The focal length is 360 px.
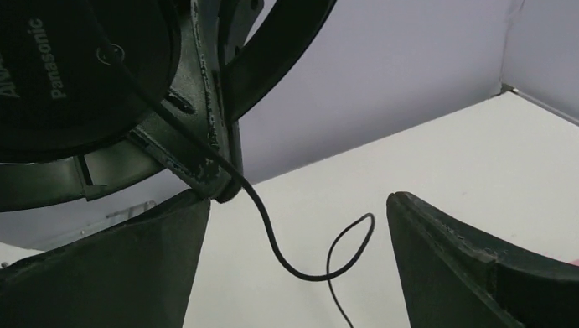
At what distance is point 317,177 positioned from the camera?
2.069 feet

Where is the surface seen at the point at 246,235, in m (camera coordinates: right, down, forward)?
(-0.065, 0.109, 0.563)

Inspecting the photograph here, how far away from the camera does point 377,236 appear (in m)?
0.498

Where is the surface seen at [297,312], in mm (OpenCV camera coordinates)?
(10, 178, 437)

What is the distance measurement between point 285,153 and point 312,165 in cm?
7.0

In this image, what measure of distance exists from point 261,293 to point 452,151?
1.259 ft

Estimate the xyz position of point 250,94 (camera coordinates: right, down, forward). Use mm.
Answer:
(-16, -29, 151)

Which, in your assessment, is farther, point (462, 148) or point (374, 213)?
point (462, 148)

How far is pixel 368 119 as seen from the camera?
2.330ft

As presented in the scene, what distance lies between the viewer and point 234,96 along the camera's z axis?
0.155 meters

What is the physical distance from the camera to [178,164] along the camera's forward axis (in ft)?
0.467

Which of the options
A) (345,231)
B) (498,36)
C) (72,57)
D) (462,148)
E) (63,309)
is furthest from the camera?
(498,36)

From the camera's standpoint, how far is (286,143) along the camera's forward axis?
0.693 metres

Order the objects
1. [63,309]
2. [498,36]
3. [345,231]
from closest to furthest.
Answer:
[63,309]
[345,231]
[498,36]

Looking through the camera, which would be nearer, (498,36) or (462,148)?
(462,148)

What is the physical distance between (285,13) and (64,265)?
11.0 cm

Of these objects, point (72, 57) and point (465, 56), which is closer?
point (72, 57)

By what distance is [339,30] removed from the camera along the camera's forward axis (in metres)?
0.599

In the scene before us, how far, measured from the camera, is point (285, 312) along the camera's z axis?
44.1 centimetres

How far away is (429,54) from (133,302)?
690mm

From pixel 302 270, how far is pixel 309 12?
0.403 m

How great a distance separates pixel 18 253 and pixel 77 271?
35.8 centimetres

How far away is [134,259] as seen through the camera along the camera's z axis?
9.5 cm
